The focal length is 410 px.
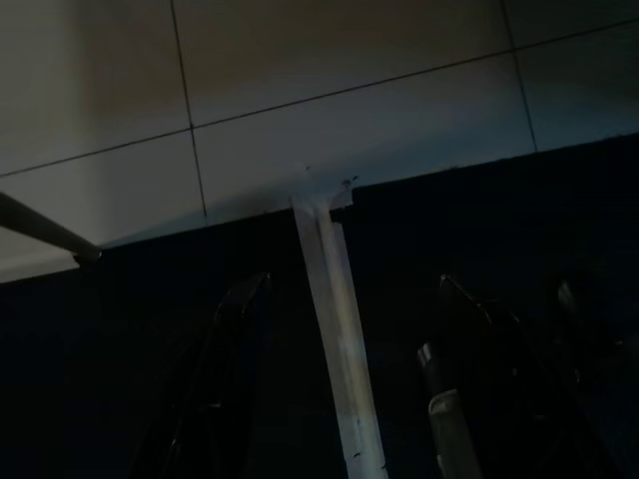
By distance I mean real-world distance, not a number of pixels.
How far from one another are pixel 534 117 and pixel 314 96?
1.136 feet

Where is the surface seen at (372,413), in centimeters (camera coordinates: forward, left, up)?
(58.7, -7.4, -25.2)

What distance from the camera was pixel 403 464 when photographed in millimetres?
570

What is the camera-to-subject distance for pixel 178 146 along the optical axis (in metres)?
0.687

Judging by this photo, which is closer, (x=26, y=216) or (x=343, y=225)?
(x=26, y=216)

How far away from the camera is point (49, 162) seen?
71.3 cm

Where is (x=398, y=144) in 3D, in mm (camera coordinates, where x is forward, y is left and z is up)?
(636, -120, 149)

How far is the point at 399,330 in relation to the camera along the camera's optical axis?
1.947 ft

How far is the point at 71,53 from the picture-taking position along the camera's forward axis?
2.454 ft

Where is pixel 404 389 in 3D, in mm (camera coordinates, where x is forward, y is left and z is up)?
(582, -119, -215)

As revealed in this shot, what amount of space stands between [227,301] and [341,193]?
0.555 m

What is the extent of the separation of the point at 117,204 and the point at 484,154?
1.977 ft

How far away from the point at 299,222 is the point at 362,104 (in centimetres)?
21.6

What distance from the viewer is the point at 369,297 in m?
0.608

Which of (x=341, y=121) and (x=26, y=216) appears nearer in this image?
(x=26, y=216)

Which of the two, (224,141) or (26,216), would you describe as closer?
(26,216)

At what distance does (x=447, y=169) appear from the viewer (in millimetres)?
624

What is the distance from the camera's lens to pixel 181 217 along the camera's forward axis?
66.7cm

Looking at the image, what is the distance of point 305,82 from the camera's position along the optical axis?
672 mm

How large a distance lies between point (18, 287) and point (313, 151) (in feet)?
1.764

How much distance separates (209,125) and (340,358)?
0.435m
